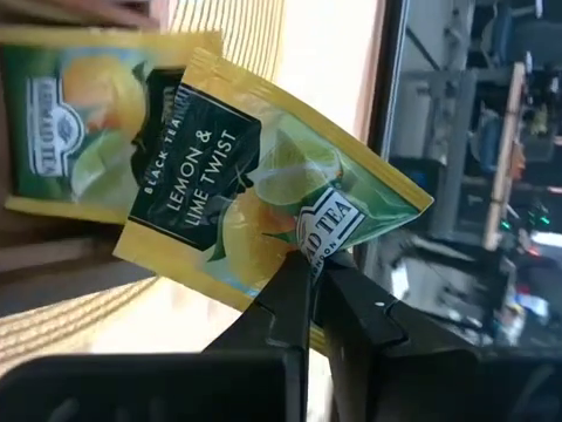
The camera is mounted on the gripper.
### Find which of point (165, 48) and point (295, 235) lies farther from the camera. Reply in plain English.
Of point (165, 48) and point (295, 235), the more distant from the viewpoint is point (165, 48).

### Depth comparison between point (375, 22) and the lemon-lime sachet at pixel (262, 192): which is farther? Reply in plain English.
In terms of distance to the camera, between point (375, 22) and the lemon-lime sachet at pixel (262, 192) the larger belongs to point (375, 22).

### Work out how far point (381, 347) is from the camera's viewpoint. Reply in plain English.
In camera coordinates, point (381, 347) has a depth of 2.4 inches.

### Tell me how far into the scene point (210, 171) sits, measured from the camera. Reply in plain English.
Relative to the camera, point (210, 171) sits at a depth of 4.0 inches.

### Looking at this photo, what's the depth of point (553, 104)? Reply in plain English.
The photo places point (553, 104) at a depth of 117.9 inches.

